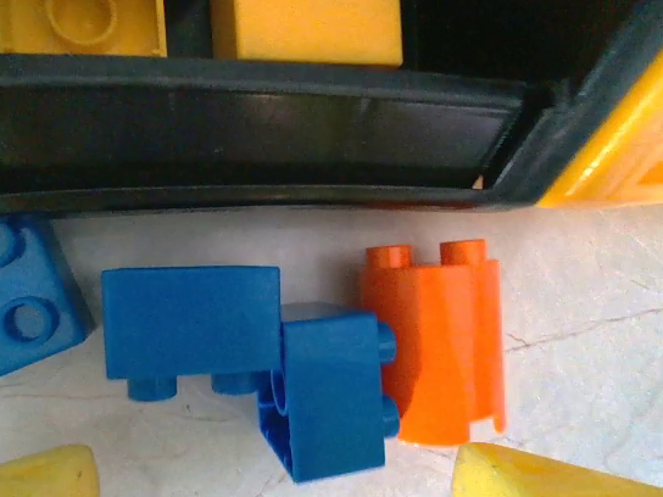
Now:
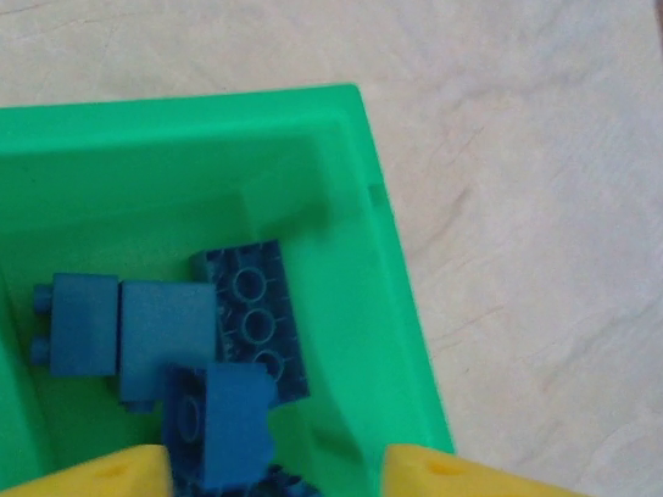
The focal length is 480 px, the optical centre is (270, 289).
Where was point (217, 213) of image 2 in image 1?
out of view
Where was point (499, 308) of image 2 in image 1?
out of view
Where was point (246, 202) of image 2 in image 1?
out of view
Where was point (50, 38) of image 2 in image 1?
out of view
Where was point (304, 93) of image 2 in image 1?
out of view
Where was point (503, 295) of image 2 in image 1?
out of view
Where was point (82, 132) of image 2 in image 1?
out of view
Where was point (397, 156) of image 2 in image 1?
out of view
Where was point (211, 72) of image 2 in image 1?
out of view
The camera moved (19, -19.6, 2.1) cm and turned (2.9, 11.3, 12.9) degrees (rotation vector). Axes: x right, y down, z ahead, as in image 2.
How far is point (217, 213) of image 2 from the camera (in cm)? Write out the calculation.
Same point in image 1: out of view, so can't triangulate
Estimated depth ≈ 20.1 cm
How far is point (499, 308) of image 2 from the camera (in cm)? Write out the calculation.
Same point in image 1: out of view, so can't triangulate
Estimated depth ≈ 27.1 cm
